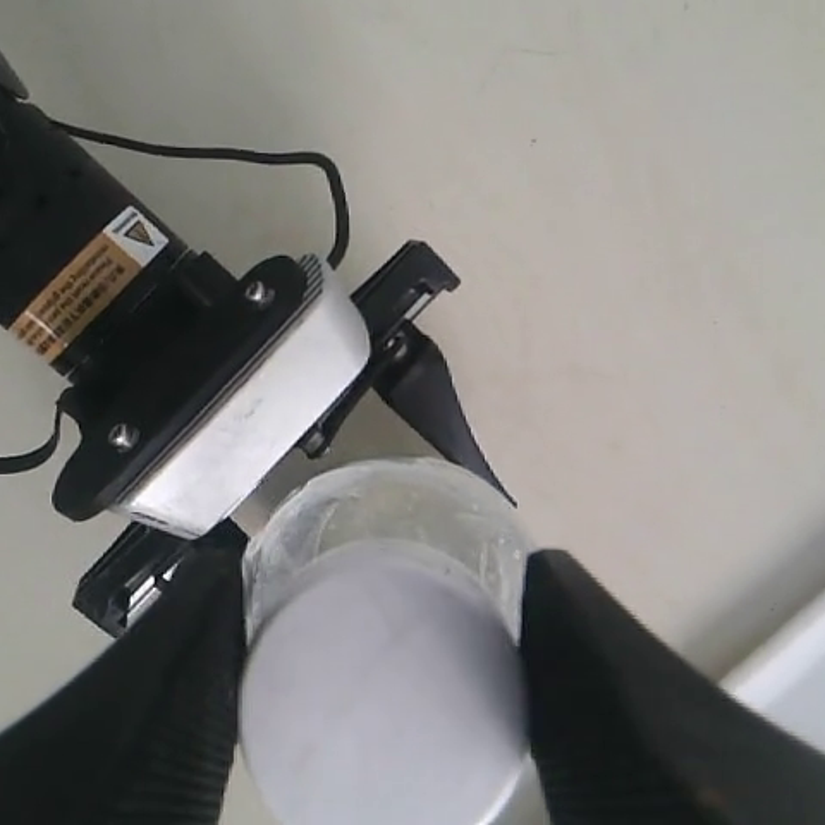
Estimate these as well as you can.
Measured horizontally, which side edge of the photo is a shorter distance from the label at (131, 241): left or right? left
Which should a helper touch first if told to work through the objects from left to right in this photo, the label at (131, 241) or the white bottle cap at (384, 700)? the label
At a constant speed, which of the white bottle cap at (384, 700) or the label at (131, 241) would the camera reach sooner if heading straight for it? the white bottle cap
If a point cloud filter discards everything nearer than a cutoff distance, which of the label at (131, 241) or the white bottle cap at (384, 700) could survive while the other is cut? the label
